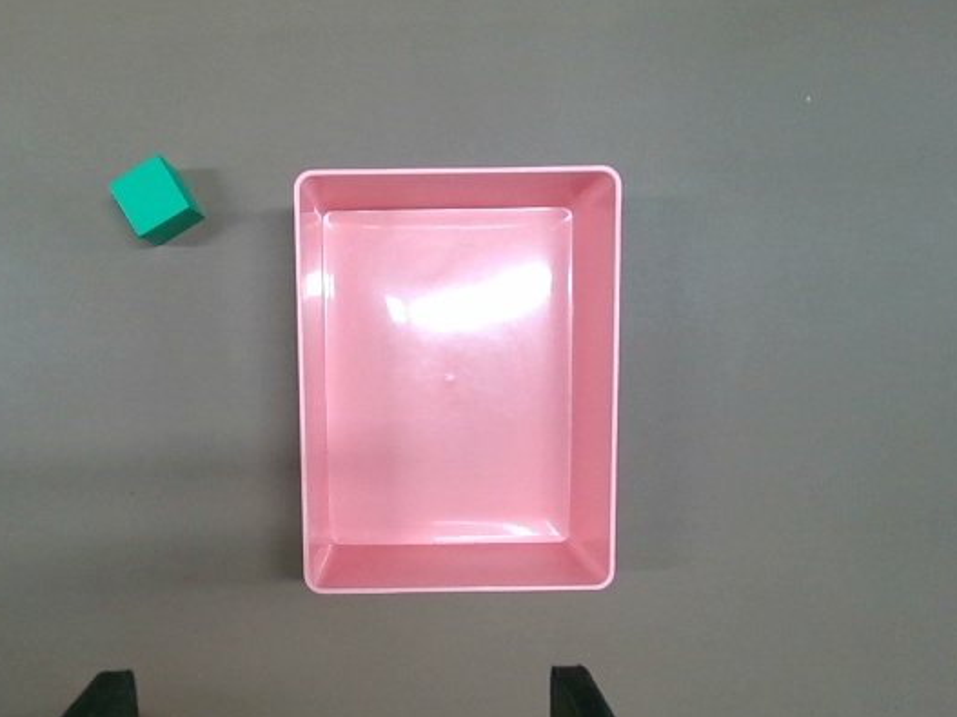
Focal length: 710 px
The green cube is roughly 55 mm across.
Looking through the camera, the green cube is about 564 mm away.
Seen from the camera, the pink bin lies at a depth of 616 mm.
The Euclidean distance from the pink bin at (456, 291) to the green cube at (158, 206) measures 257 mm.
